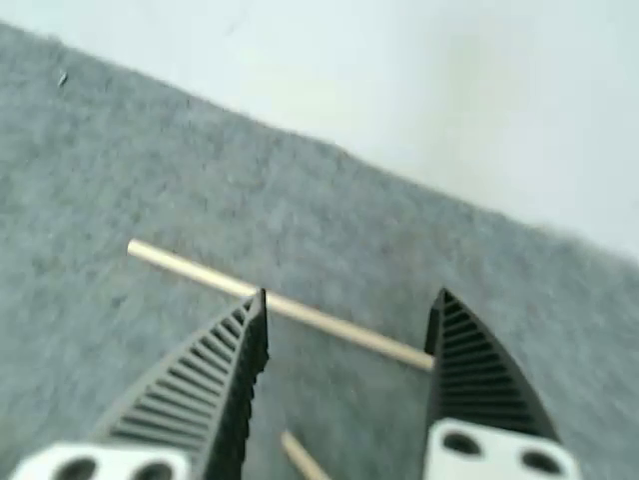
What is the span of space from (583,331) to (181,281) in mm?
207

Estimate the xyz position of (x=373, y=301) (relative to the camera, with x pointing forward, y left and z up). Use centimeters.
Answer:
(22.4, -2.8, -3.0)

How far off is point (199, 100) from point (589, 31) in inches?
7.91

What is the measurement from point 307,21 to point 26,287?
0.576 feet

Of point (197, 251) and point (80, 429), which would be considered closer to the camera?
point (80, 429)

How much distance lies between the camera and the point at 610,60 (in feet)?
0.605

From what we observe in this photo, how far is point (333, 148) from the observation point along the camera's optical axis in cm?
27.0

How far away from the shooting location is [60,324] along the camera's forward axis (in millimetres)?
191

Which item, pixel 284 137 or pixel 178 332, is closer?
pixel 178 332

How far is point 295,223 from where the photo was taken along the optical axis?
0.783 ft

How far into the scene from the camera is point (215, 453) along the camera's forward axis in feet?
0.257

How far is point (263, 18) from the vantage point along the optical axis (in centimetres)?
22.4

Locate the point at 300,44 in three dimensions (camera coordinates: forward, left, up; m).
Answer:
(0.228, 0.009, 0.099)

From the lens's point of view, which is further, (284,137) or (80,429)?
(284,137)

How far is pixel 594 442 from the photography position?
207 millimetres

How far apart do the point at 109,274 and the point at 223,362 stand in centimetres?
13.3

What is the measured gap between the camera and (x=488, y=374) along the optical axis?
0.092 meters
